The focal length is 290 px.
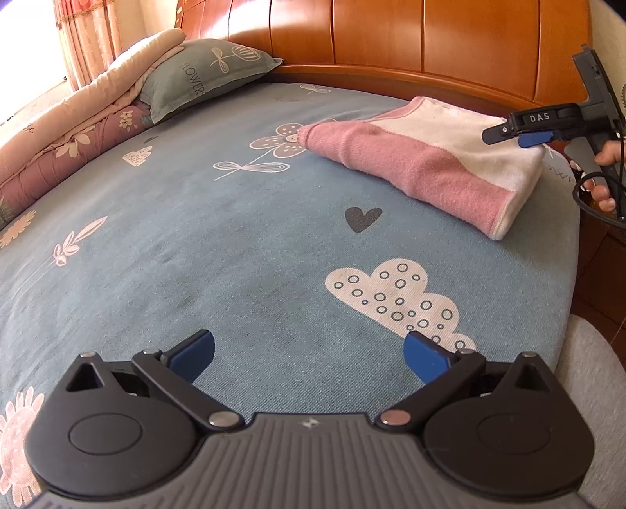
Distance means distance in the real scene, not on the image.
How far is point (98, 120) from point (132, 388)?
3.108 feet

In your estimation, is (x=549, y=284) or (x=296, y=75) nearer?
(x=549, y=284)

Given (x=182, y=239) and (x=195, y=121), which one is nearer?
(x=182, y=239)

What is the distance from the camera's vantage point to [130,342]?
0.723 feet

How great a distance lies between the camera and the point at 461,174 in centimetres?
24.6

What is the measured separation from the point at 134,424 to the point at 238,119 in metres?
0.67

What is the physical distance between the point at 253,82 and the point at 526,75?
836mm

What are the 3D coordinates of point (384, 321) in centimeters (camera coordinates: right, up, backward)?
(5.3, -4.1, -20.2)

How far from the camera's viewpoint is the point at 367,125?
0.32 metres

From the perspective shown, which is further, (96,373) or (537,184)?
(537,184)

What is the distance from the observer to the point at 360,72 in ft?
2.01

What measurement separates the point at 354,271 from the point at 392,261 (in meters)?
0.03

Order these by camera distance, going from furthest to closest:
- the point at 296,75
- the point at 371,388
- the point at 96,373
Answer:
the point at 296,75 > the point at 371,388 > the point at 96,373

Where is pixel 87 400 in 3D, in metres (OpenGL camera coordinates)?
(-0.060, -0.037, -0.056)

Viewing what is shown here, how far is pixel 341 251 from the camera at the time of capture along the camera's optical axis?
0.27m

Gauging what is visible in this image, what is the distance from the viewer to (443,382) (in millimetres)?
74

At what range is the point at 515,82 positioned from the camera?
379mm

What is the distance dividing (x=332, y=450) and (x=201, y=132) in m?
0.67

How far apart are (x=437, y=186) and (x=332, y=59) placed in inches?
25.46

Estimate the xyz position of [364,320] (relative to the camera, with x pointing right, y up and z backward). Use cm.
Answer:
(4.0, -4.0, -20.7)

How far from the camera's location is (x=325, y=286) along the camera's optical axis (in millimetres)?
238

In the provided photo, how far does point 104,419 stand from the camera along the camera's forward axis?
0.169 ft

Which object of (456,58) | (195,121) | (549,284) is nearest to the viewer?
(549,284)
